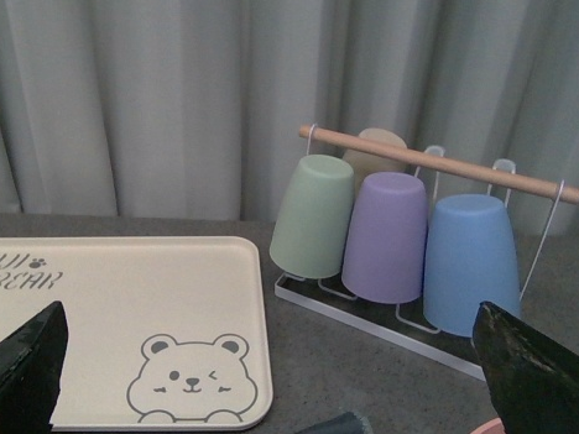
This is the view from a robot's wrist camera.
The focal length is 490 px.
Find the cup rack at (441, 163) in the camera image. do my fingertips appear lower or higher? lower
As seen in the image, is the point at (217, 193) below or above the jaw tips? above
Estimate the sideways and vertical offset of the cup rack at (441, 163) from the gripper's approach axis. 188 millimetres right, then 120 millimetres down
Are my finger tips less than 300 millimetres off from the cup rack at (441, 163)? no
